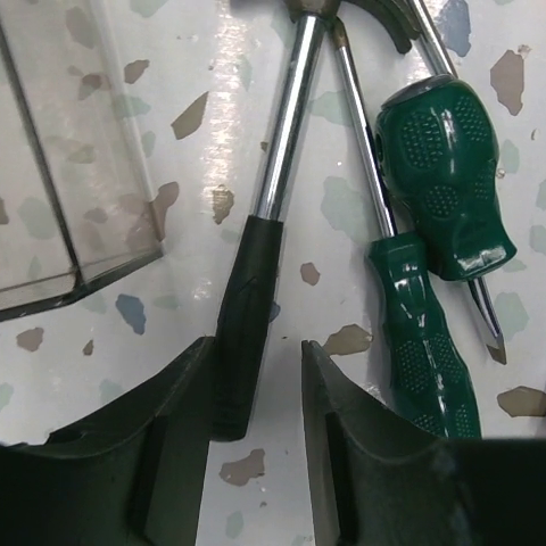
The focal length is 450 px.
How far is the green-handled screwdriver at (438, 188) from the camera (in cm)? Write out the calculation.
Actual span ≈ 2.8 cm
Edge pixels: (404, 203), (496, 165)
Span in the image = √((496 − 404)² + (203 − 165)²) = 100 px
Depth = focal length × actual span ÷ span in the image = 450 × 2.8 ÷ 100 = 12.6 cm
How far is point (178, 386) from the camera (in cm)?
10.0
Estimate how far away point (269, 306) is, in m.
0.151
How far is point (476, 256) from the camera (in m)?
0.134
